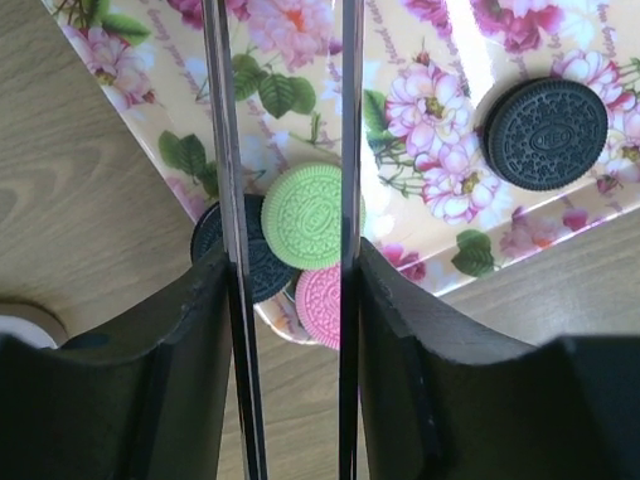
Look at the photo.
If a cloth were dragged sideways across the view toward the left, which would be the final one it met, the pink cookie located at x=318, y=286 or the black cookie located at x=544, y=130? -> The pink cookie.
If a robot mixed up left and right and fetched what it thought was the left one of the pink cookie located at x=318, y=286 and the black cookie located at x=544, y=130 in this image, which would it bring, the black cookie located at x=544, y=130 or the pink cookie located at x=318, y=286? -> The black cookie.
